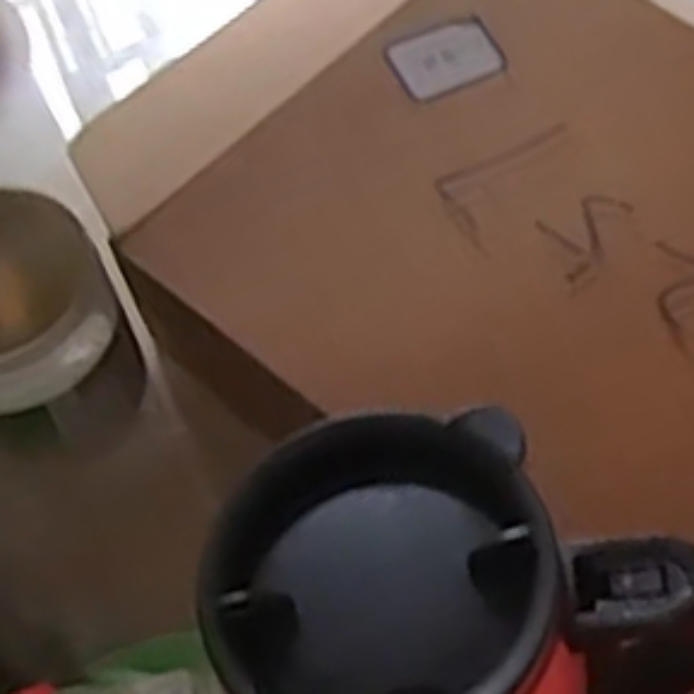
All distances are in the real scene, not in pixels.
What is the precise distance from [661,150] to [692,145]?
0.014 m

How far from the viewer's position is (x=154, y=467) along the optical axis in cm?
58.8

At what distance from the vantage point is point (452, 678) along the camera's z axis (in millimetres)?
313

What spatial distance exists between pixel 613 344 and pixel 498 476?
0.708 ft

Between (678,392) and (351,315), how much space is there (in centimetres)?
13.7

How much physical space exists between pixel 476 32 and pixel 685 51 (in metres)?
0.097

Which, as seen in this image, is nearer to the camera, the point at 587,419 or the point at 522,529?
the point at 522,529

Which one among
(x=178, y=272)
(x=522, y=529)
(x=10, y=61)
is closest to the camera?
(x=522, y=529)

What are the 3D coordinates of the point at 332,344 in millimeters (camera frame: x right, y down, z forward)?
(-5, -1, 551)

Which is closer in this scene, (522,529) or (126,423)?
(522,529)

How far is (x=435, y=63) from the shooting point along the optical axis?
24.20 inches

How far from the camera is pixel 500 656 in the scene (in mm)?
313

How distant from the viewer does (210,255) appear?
0.576 meters

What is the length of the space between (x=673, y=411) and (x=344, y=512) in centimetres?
21.9

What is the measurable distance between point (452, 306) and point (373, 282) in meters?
0.035

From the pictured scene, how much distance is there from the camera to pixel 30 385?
54.5 cm

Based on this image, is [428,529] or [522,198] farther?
[522,198]

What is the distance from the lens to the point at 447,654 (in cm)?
31.5

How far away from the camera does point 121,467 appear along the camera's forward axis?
0.580 meters

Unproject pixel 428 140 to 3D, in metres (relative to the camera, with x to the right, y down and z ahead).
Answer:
(0.036, -0.091, 0.597)

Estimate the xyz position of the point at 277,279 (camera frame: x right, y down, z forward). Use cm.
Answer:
(-2.8, -2.8, 57.0)

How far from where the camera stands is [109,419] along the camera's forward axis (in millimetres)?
585

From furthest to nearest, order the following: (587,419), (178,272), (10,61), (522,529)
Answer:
(10,61), (178,272), (587,419), (522,529)
